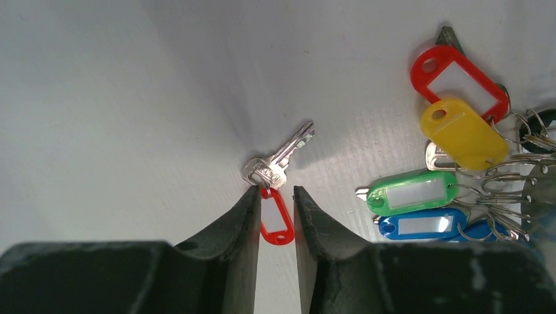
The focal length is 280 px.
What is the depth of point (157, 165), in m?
0.174
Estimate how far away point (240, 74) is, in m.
0.140
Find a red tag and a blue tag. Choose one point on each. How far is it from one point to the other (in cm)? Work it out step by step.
Red tag: at (446, 78), depth ≈ 12.5 cm
Blue tag: at (429, 224), depth ≈ 16.5 cm
Offset across the image ≈ 7.6 cm
Depth offset = 16.5 - 12.5 = 4.0 cm
Total distance = sqrt(offset across the image^2 + depth offset^2) = sqrt(7.6^2 + 4.0^2) = 8.6 cm
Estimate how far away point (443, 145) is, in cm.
13.7
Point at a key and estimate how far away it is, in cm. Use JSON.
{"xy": [267, 168], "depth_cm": 16.4}
